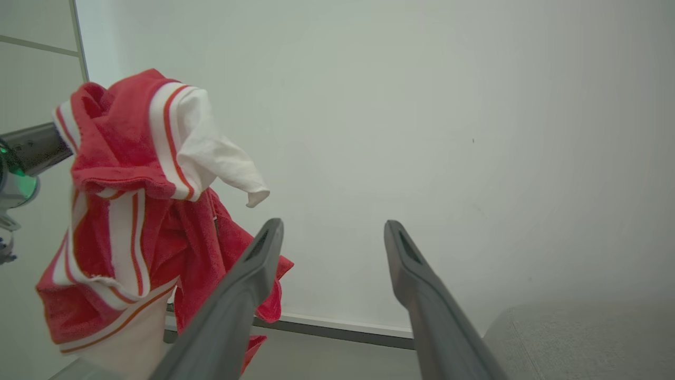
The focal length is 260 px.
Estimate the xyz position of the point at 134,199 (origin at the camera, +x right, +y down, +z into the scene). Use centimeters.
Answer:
(-13.5, -0.8, 16.9)

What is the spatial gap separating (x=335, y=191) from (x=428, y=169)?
0.243 metres

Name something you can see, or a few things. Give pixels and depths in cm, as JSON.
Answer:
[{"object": "garment", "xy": [122, 169], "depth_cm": 15.9}]

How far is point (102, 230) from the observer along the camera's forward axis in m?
0.163

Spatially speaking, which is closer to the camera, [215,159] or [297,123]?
[215,159]

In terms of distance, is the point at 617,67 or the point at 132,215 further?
the point at 617,67

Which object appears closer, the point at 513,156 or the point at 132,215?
the point at 132,215

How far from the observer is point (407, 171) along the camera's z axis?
24.88 inches

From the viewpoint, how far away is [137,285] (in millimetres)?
171

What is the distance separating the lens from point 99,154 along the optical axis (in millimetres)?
158

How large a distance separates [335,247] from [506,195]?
1.478 ft

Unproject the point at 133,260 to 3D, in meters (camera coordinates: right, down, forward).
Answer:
(-0.139, 0.034, 0.173)

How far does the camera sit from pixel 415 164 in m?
0.623

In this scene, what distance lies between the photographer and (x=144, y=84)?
174 millimetres

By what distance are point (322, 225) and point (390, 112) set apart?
1.129 feet

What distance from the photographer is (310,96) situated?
0.645 m

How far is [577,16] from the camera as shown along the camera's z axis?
45.8 cm

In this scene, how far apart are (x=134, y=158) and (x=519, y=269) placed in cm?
76.6
